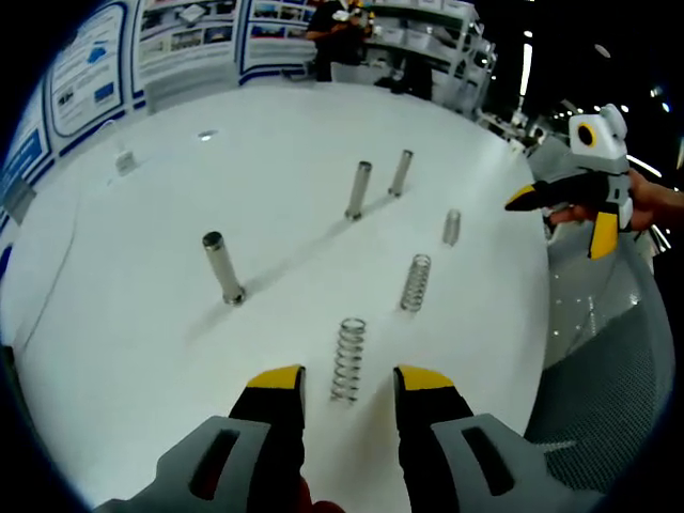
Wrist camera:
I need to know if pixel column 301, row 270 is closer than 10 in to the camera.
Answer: yes
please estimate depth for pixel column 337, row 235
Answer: 197 mm
